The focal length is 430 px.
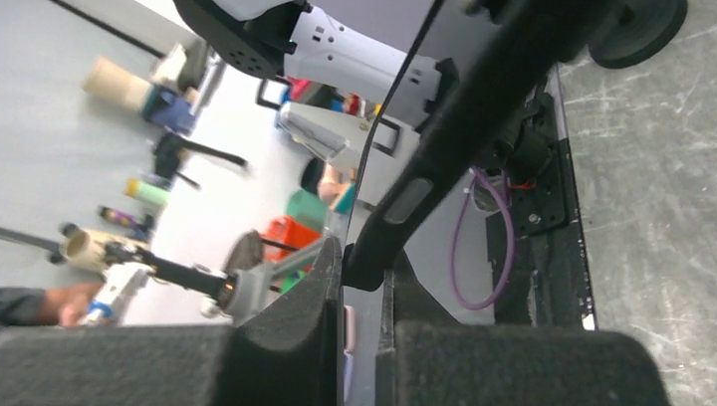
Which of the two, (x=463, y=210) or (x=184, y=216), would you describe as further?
(x=184, y=216)

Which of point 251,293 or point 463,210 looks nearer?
point 463,210

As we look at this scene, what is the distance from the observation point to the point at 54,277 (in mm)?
2258

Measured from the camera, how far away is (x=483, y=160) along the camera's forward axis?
19.19 inches

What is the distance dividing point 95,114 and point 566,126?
2886mm

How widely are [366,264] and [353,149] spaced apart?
0.785 metres

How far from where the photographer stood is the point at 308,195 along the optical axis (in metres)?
2.795

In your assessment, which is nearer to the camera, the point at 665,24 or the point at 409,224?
the point at 409,224

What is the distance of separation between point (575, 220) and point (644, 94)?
0.520 feet

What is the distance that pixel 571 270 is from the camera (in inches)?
17.54

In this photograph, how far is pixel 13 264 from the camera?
2201 mm

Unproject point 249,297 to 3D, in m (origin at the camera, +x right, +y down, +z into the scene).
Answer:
(-0.254, 0.220, 1.032)

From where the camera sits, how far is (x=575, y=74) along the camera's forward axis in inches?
21.42

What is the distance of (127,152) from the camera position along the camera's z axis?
270.6cm

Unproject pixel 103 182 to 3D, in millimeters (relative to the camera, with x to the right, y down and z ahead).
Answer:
(-1465, -119, 2565)

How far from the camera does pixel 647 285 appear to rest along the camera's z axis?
377 millimetres

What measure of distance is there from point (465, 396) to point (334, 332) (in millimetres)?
62
